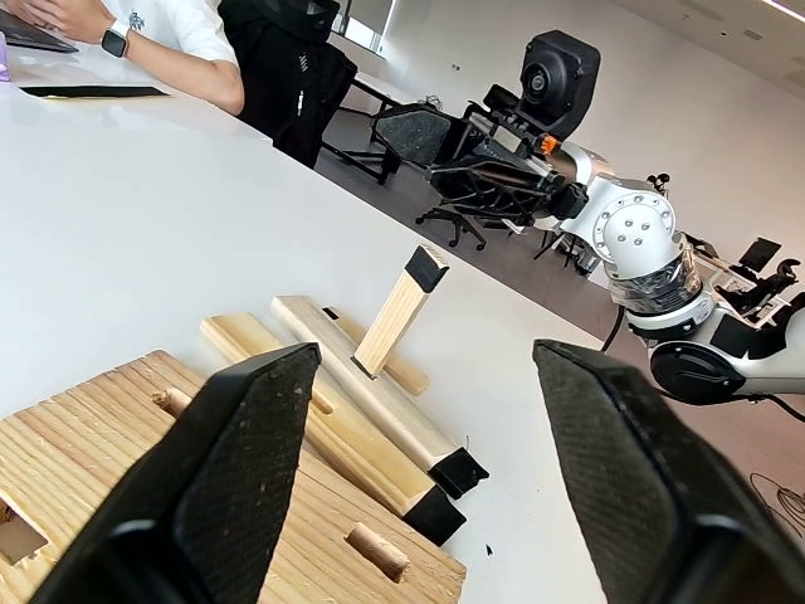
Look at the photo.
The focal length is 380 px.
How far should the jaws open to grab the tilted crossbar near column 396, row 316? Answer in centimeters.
2.6 cm.

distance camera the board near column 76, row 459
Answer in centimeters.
18.1 cm.

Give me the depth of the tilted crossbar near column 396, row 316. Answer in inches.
11.4 in.

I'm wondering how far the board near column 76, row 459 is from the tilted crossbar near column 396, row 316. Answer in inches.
7.8 in.

